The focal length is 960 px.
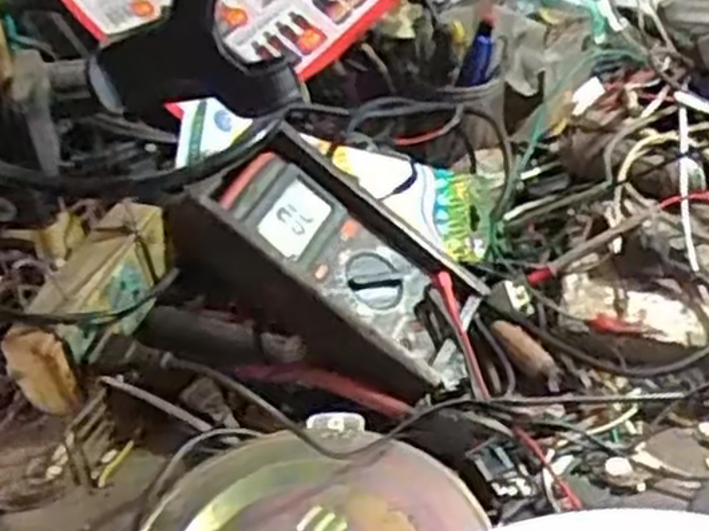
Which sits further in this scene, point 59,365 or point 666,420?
point 666,420

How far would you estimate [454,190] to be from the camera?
2.524 ft

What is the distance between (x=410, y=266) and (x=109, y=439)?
0.237 metres

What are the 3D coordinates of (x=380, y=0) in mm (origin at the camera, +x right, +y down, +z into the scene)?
(22, -219, 809)

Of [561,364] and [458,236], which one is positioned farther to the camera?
[458,236]

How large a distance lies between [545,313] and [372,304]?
0.465ft

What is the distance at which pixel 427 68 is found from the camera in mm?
846

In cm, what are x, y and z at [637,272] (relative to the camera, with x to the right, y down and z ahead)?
(21.4, 0.5, 72.3)

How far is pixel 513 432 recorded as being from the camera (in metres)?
0.614

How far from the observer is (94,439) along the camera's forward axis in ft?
2.091

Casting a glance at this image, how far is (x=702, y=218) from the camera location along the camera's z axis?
78.6cm

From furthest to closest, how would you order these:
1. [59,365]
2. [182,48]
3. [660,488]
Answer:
[660,488] > [59,365] > [182,48]

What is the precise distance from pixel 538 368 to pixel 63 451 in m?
0.321

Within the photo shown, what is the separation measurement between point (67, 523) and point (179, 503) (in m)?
0.077

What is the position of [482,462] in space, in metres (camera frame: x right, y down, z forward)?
(0.078, 0.119, 0.579)

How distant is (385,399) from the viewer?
616mm

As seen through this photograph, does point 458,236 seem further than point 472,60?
No

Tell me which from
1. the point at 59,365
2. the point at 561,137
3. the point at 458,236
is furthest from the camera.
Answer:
the point at 561,137

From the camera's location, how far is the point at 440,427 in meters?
0.607

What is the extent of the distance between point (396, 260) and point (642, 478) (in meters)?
0.220

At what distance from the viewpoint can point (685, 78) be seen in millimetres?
871

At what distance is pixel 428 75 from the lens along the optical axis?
0.852 m

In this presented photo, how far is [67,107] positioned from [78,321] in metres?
0.123
